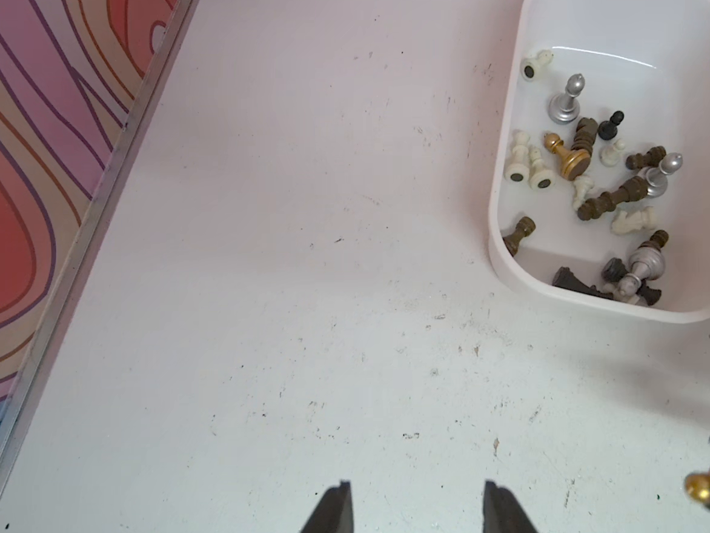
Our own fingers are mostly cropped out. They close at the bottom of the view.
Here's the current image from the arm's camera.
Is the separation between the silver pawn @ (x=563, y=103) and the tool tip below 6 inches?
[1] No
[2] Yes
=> 1
